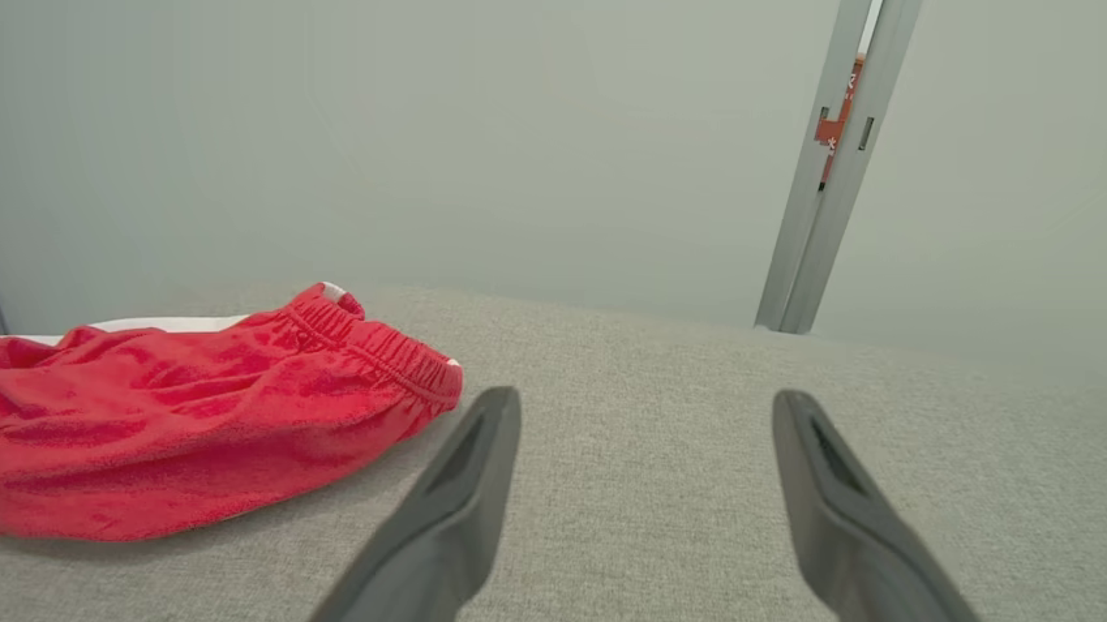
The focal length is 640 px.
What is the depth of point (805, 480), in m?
0.087
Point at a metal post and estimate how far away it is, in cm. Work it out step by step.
Pixel: (793, 249)
Edges: (810, 114), (880, 135)
Apparent size = √((880 - 810)² + (135 - 114)²) = 73 px
Actual size ≈ 8.1 cm
Depth = focal length × actual size / apparent size = 640 × 8.1 / 73 = 71.0 cm
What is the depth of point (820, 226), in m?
0.741
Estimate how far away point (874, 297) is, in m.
0.785
